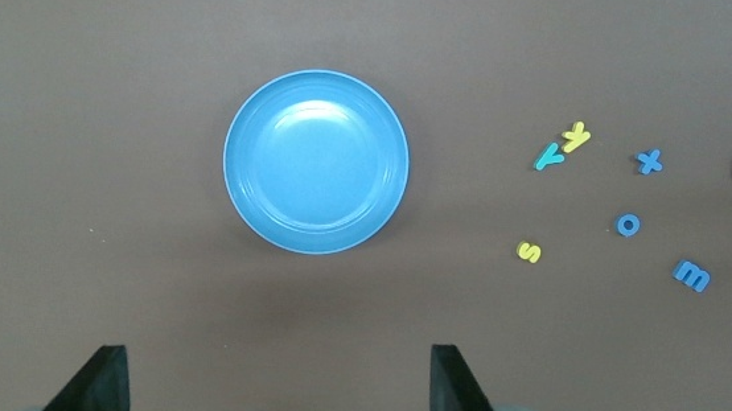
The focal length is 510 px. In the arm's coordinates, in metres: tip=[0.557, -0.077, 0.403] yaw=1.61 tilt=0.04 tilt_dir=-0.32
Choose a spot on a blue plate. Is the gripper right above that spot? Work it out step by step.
Blue plate: at (316, 151)
Spot straight below the gripper: (309, 173)
Gap right in the image ~ 0.008 m
Gap up in the image ~ 0.025 m
Image right, in the arm's axes = (cos(yaw), sin(yaw)) = (cos(1.61), sin(1.61)) = (-0.039, 0.999)
Image up, in the arm's axes = (-sin(yaw), cos(yaw)) = (-0.999, -0.039)
Move = gap right * image right + gap up * image up = 0.008 * (-0.039, 0.999) + 0.025 * (-0.999, -0.039) = (-0.025, 0.007) m
Target = tip + move = (0.557, -0.077) + (-0.025, 0.007) = (0.532, -0.070) m
Length of the move = sqrt((-0.025)**2 + 0.007**2) = 0.026 m
Lined up (within 0.02 m)? 0.026 >= 0.02, so no
